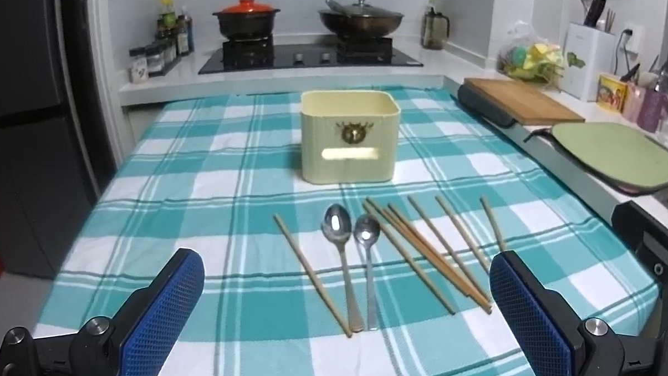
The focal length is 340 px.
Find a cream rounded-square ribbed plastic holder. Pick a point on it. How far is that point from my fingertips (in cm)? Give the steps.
Where the fingertips would meet: at (344, 244), depth ≈ 13.1 cm
Cream rounded-square ribbed plastic holder: at (348, 130), depth ≈ 53.1 cm
Ahead = object depth − fingertip depth = 53.1 − 13.1 = 40.0 cm
Right of the fingertips ≈ 0.7 cm
Down from the fingertips ≈ -7.4 cm
Distance = √(ahead² + right² + down²) = √(40.0² + 0.7² + (-7.4)²) = 40.7 cm
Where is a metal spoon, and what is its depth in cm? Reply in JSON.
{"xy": [336, 222], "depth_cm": 45.9}
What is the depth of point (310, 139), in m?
0.540
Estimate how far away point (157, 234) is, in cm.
43.4
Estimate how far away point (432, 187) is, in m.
0.575
